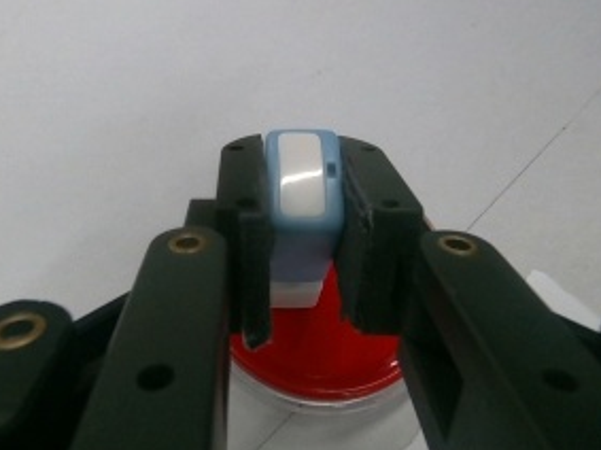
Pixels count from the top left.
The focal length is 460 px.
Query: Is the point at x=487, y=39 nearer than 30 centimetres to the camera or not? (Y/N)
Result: Y
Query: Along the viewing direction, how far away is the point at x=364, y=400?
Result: 12.5 centimetres
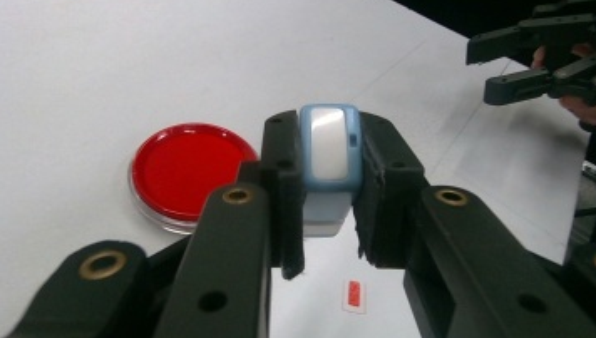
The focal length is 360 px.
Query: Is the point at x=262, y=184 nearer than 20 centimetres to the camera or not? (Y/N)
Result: Y
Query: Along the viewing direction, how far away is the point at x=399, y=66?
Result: 38.5 centimetres
